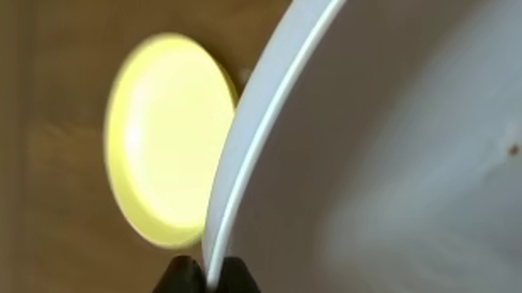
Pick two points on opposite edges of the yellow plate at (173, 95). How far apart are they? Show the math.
Physical size ≈ 18.2 cm
Edge pixels: (138, 231), (188, 39)
Size in the image = sqrt((188 - 138)^2 + (231 - 39)^2) = 198 px
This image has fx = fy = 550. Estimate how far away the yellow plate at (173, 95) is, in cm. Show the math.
Distance = focal length * physical size / size in the image = 550 * 18.2 / 198 = 50.6 cm
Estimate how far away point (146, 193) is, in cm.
52.2
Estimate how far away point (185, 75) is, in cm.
49.3
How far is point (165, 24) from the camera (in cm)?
53.2
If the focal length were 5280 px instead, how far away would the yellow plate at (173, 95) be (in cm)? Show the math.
Distance = focal length * physical size / size in the image = 5280 * 18.2 / 198 = 485.3 cm
